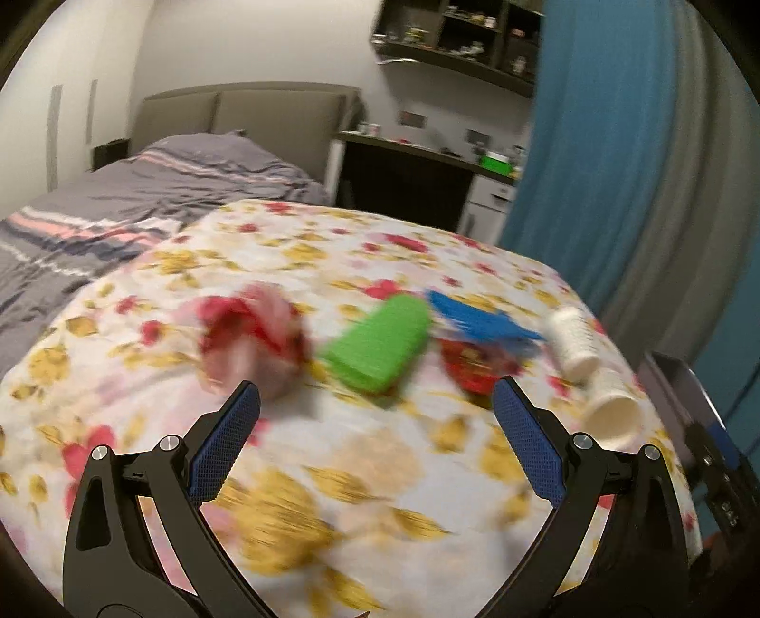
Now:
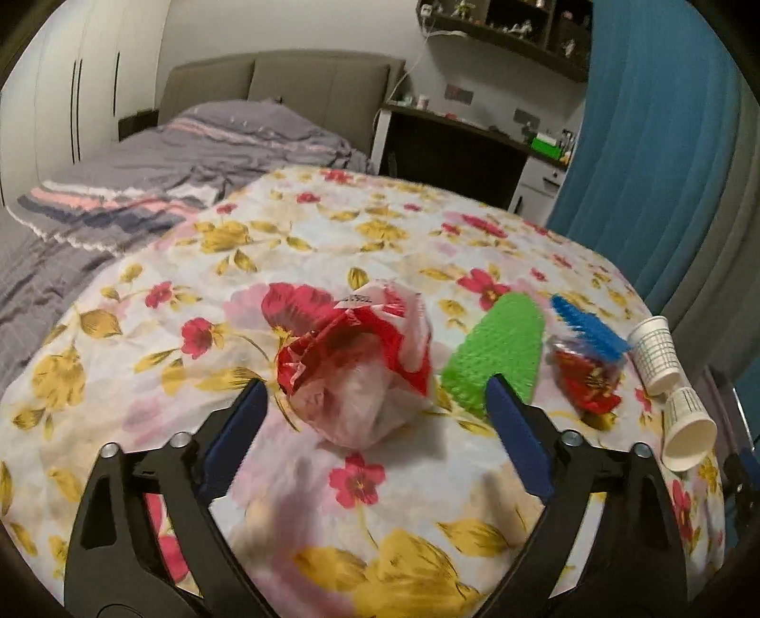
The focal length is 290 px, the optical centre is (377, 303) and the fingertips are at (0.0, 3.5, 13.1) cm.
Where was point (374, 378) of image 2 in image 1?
[249, 350]
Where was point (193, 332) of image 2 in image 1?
[148, 329]
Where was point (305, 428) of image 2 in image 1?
[216, 393]
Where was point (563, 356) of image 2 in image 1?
[442, 344]
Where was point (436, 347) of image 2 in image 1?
[323, 338]
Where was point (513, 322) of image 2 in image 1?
[391, 317]
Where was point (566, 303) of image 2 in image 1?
[446, 299]
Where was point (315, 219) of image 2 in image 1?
[250, 246]
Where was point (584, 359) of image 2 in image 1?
[458, 344]
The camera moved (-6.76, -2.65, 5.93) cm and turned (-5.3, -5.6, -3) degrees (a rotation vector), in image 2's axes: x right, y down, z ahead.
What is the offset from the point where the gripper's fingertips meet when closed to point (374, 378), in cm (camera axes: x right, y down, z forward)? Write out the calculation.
Match in image 1: (249, 350)
Lens distortion: too large to triangulate
Depth ≈ 12.4 cm
Right of the camera = (x − centre x) × depth / focal length = (374 − 377) × 12.4 / 290 = -0.1 cm
Down from the camera = (y − centre y) × depth / focal length = (378 − 303) × 12.4 / 290 = 3.2 cm
Offset = (right, down, depth) − fingertips = (-0.1, 3.2, 12.4) − (0.0, 3.5, 13.1) = (-0.1, -0.3, -0.7) cm
Would the fingertips close on that exact spot? yes
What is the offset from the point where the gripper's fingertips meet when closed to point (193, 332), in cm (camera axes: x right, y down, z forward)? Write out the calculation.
Match in image 1: (148, 329)
Lens distortion: large, but it has little effect on this depth
Corrected for the turn = (148, 329) rotated by (5.3, 5.6, 3) degrees = (191, 291)
Parallax in y = 291 − 332 = -41 px
Pixels from centre = 291 − 303 = -12 px
Depth = (focal length × move down − pixels from centre × move ahead) / parallax = (290 × (-2.65) − (-12) × 5.93) / (-41) = (-768.5 − (-71.16)) / (-41) = -697.34 / (-41) = 17.0 cm
Right of the camera ≈ -12.7 cm
Down from the camera ≈ 2.0 cm
Offset = (right, down, depth) − fingertips = (-12.7, 2.0, 17.0) − (0.0, 3.5, 13.1) = (-12.7, -1.5, 3.9) cm
Would the fingertips close on that exact spot? no
